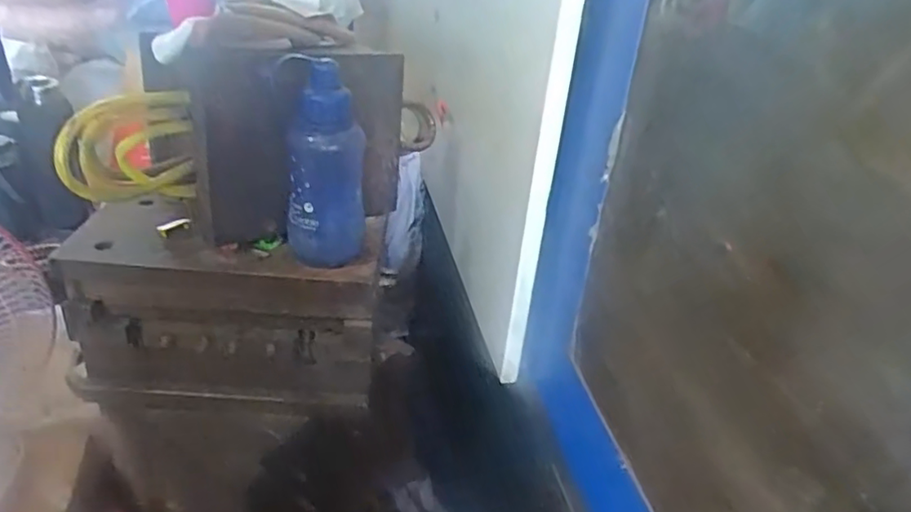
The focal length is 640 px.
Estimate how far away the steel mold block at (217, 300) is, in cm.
86.6
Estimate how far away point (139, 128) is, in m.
0.692
